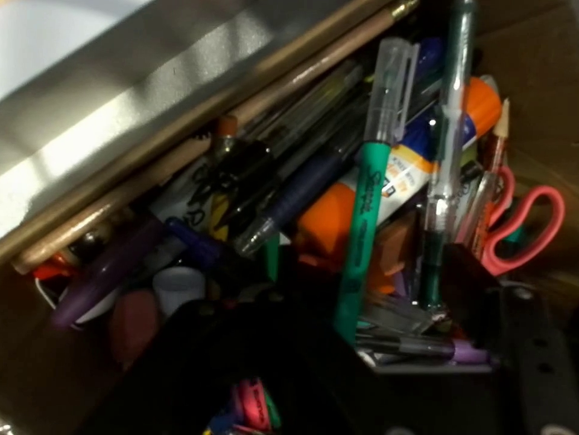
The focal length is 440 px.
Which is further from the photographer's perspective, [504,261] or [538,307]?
[504,261]

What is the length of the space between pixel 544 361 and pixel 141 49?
0.15 m

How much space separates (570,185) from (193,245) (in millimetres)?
178

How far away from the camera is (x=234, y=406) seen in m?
0.19

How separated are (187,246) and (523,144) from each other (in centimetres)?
17.0

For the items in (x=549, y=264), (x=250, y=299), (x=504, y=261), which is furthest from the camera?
(x=549, y=264)

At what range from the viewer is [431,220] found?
189 mm

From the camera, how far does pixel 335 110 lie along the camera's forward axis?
6.99 inches

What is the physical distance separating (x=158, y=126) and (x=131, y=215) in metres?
0.07

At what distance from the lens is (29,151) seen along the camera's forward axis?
19.6 centimetres

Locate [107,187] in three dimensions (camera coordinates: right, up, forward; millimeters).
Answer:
(-60, 10, 146)

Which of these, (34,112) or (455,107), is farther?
(455,107)

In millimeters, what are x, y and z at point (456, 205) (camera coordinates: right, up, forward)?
(74, 5, 196)

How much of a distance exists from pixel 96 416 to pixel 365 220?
114mm

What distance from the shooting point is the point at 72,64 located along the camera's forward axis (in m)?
0.12

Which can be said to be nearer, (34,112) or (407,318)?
(34,112)

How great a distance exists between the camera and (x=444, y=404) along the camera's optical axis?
87 mm

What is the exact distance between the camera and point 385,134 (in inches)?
6.79

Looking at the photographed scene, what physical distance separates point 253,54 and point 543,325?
186 millimetres

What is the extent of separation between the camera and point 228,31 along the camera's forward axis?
22.4 cm

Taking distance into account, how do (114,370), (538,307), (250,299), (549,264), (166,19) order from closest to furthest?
(538,307) → (166,19) → (250,299) → (114,370) → (549,264)

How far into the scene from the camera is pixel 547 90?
0.19m

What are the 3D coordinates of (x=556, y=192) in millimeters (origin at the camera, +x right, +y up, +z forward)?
(132, 12, 219)
